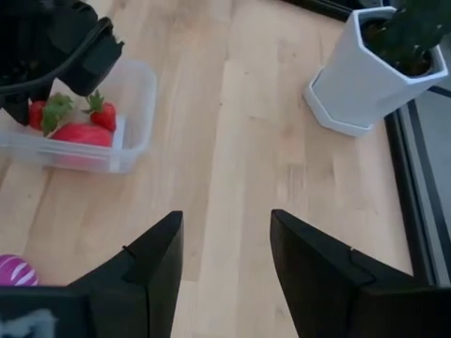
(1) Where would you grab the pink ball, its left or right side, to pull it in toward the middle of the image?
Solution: right
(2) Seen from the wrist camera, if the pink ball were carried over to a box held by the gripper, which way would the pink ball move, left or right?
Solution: right
